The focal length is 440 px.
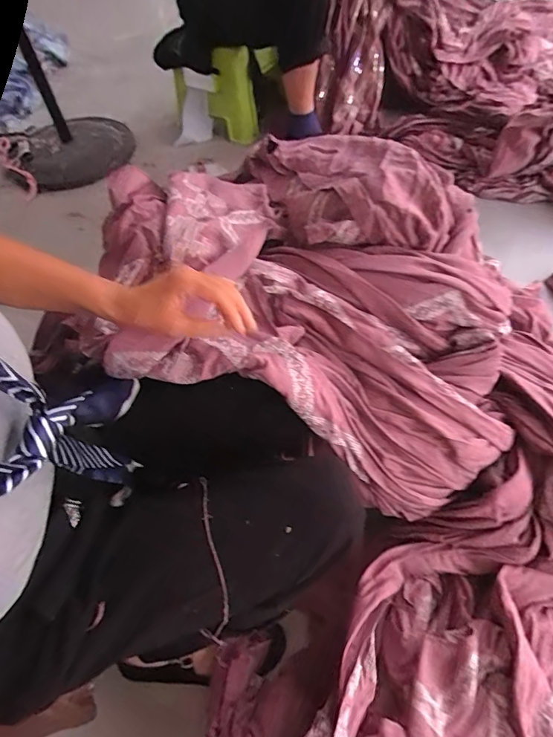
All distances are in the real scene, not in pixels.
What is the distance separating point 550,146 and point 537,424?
86.6 centimetres

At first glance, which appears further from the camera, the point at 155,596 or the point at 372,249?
the point at 372,249

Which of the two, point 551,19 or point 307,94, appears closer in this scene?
point 307,94

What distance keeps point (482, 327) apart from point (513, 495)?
0.227 metres

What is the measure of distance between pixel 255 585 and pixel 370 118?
1339 mm

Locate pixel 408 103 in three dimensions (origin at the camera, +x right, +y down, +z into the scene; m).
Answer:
(0.426, -0.855, 1.422)

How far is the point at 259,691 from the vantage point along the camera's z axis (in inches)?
23.59

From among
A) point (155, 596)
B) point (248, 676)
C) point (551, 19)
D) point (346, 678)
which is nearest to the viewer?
point (155, 596)

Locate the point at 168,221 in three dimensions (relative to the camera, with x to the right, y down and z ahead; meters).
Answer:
(-0.140, -0.191, 0.572)

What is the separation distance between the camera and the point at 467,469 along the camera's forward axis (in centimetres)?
57.9

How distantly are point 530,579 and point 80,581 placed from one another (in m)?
0.561

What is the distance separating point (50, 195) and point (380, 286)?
1.162 metres

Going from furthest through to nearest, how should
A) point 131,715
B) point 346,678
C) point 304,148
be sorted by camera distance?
point 304,148 → point 131,715 → point 346,678

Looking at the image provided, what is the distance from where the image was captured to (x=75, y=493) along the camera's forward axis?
411 mm

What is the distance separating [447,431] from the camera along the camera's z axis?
1.764 ft

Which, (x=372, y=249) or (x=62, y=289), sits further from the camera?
(x=372, y=249)

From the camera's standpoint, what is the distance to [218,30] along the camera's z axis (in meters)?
1.216

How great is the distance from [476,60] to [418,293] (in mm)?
1141

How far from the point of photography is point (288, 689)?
23.32 inches

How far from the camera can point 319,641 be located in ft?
2.035

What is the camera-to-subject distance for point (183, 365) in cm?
49.2

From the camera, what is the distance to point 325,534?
0.399 m

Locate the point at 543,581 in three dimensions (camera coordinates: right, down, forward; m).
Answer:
(0.359, 0.286, 0.593)
